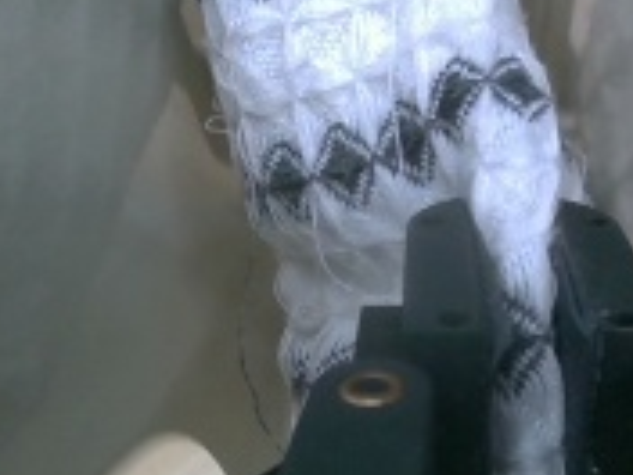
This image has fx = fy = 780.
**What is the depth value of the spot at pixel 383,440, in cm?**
6.4 centimeters.

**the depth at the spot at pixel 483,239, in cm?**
9.2 centimeters.

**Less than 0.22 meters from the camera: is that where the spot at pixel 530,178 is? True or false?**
True.

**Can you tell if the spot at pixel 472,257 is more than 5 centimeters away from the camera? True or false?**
True.

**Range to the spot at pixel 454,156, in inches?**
4.1 inches.

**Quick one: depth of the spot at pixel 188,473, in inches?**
8.6 inches.

